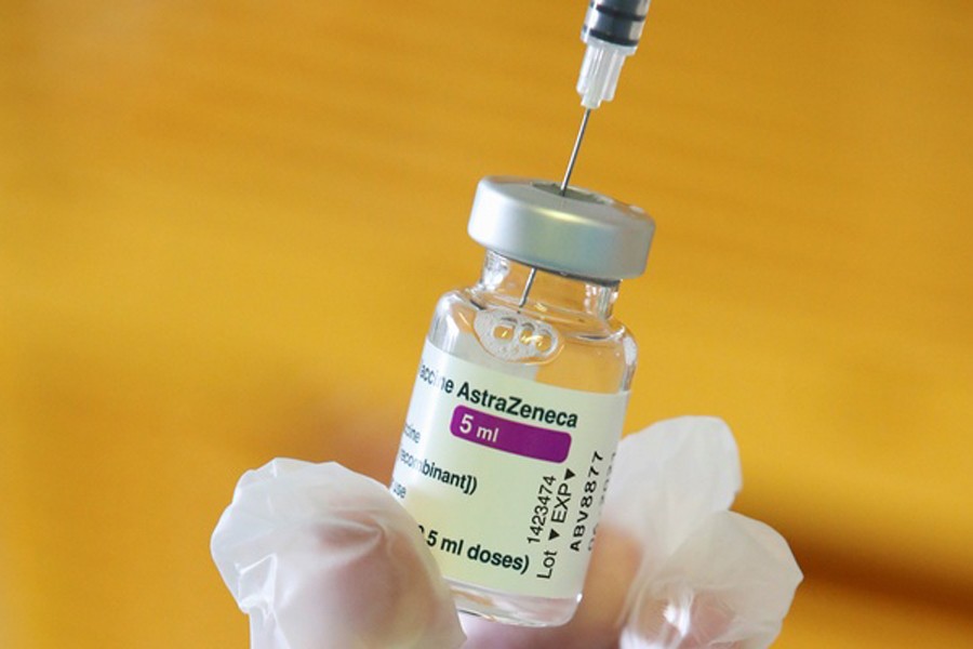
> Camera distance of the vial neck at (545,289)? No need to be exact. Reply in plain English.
Its depth is about 195 mm.
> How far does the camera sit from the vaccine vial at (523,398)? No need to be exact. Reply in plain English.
Its depth is about 184 mm.
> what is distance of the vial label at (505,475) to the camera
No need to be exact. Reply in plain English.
It's roughly 186 mm from the lens.
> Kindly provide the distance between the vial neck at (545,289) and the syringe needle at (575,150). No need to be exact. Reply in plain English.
It's about 16 mm.
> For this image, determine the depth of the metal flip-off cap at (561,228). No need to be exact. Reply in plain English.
184 mm, roughly.
